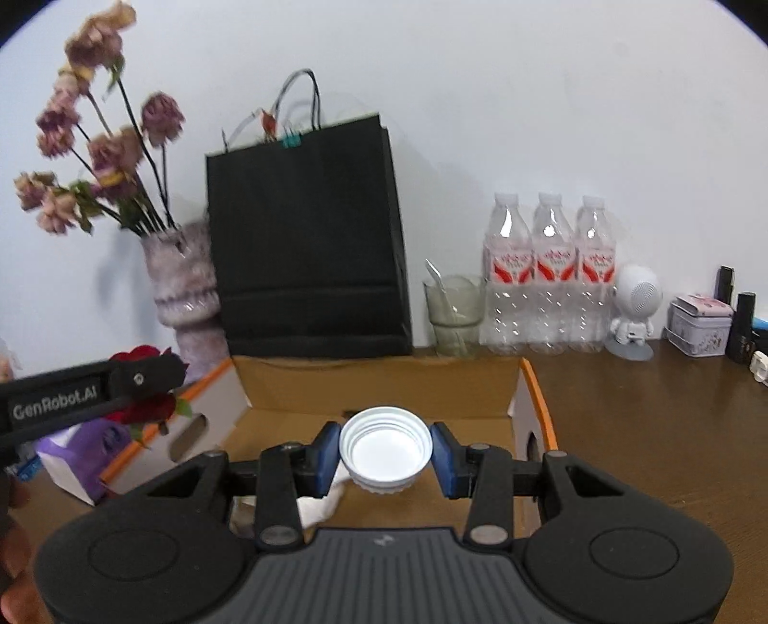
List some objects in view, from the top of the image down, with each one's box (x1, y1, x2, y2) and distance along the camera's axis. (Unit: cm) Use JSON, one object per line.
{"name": "dried pink flower", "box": [142, 92, 185, 147], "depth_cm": 29.8}
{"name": "black paper bag", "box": [207, 115, 412, 358], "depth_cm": 41.4}
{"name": "dried pink flower", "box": [87, 126, 143, 186], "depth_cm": 30.0}
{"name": "clear plastic bottle", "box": [483, 193, 533, 354], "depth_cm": 43.1}
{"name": "clear plastic bottle", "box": [530, 193, 576, 354], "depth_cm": 41.8}
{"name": "clear plastic bottle", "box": [570, 196, 616, 352], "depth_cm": 40.6}
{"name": "marbled flower vase", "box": [142, 220, 229, 383], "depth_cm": 44.6}
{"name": "glass cup", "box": [424, 275, 485, 357], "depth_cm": 47.4}
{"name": "open cardboard box", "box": [222, 357, 557, 535], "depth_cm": 35.1}

